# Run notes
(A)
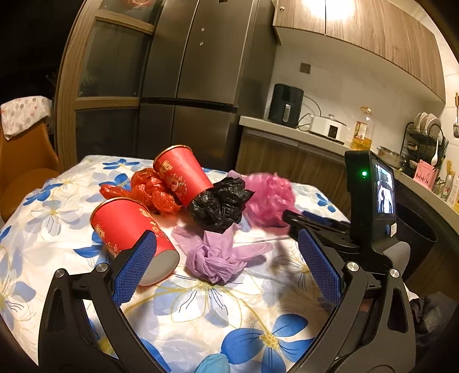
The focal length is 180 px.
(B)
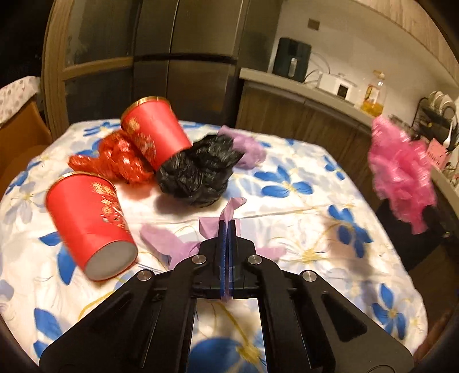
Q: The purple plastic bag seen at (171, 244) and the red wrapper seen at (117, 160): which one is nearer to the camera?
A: the purple plastic bag
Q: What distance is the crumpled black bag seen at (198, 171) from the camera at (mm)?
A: approximately 171 mm
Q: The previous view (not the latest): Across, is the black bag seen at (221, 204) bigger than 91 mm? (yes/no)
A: no
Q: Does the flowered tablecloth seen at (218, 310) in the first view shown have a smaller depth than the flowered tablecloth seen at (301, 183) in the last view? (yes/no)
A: yes
